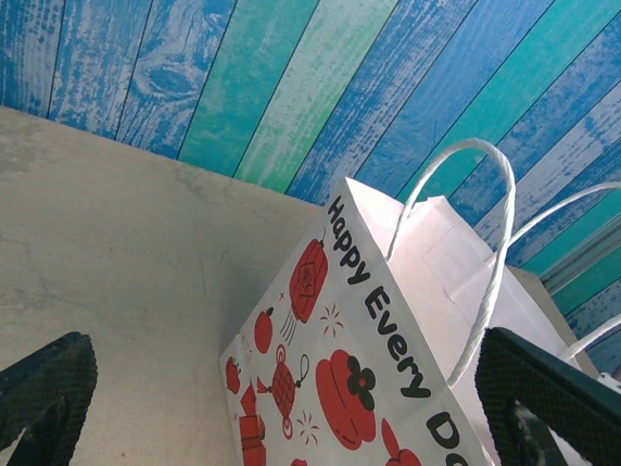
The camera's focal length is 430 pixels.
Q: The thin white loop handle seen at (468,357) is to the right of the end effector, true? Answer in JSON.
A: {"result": true}
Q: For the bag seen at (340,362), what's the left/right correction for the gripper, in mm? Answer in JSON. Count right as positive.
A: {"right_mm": 34}
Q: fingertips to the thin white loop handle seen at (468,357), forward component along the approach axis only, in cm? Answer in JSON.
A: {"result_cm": 6.5}
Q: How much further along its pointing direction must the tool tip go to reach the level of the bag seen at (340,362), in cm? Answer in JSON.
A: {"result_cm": 11.9}
